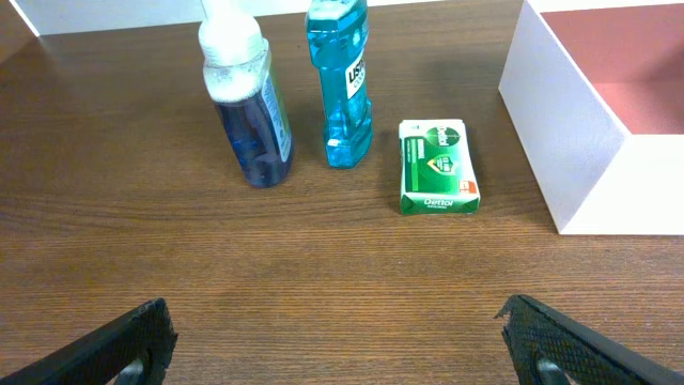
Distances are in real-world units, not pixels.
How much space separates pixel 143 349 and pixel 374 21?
0.52 meters

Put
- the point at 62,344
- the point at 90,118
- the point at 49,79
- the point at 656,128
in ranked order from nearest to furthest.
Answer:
1. the point at 62,344
2. the point at 656,128
3. the point at 90,118
4. the point at 49,79

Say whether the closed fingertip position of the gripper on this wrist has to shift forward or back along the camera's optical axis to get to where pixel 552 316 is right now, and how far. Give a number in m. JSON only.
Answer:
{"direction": "back", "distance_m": 0.017}

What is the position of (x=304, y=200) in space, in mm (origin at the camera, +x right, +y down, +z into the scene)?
(-33, 6, 292)

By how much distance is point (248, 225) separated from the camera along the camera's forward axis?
28.0 cm

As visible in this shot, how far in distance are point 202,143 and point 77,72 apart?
0.975 ft

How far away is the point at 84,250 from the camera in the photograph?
0.908 ft

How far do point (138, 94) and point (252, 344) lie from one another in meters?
0.36

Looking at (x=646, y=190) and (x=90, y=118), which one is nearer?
(x=646, y=190)

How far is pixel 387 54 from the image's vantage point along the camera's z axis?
441 mm

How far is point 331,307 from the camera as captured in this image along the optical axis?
229 millimetres

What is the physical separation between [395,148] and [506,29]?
27.8cm

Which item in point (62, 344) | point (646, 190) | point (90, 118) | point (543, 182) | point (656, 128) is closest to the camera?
point (646, 190)

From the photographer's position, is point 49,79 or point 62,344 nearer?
point 62,344

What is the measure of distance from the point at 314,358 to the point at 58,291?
20.1 centimetres

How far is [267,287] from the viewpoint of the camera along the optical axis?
0.24 m

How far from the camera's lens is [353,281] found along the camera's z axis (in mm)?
240

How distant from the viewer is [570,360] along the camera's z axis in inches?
2.77

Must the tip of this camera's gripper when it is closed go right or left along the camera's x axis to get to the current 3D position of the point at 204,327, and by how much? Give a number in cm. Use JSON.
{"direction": "left", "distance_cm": 9.0}

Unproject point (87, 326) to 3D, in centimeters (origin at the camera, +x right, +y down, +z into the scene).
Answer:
(-17.5, 9.1, 23.4)

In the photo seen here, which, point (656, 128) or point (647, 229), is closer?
point (647, 229)

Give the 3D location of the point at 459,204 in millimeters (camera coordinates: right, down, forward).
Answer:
(86, 8, 258)

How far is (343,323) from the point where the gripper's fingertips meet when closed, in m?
0.14

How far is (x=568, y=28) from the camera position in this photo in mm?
315

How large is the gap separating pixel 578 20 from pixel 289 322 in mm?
355

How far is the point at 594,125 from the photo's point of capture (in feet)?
0.67

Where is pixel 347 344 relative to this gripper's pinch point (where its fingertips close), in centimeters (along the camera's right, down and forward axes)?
(0.4, 5.9, 11.7)
